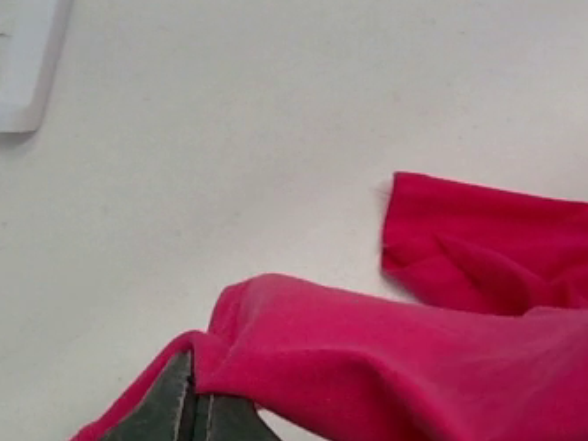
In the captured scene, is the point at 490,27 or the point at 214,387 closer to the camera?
the point at 214,387

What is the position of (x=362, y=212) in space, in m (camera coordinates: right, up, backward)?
(0.045, 0.004, -0.467)

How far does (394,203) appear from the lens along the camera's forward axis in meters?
0.460

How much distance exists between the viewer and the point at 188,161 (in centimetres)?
48.3

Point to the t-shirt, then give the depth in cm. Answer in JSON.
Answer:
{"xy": [530, 383], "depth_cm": 11.0}

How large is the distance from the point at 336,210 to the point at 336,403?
13.81 inches

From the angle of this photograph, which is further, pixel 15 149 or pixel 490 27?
pixel 490 27

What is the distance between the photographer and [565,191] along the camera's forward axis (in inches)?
18.75

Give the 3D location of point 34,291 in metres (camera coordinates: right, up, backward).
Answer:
(-0.169, -0.046, -0.436)

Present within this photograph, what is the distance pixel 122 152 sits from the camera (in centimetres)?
48.6

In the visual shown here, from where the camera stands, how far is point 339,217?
46.5 cm

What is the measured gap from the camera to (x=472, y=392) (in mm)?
115

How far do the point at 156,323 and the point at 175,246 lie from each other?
5.5 cm

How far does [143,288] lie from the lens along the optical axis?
438 millimetres

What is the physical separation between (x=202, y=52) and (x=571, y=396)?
1.518ft

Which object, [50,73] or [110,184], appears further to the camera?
[50,73]

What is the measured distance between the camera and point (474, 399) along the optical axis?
11.3 cm

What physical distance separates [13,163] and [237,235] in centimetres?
17.0
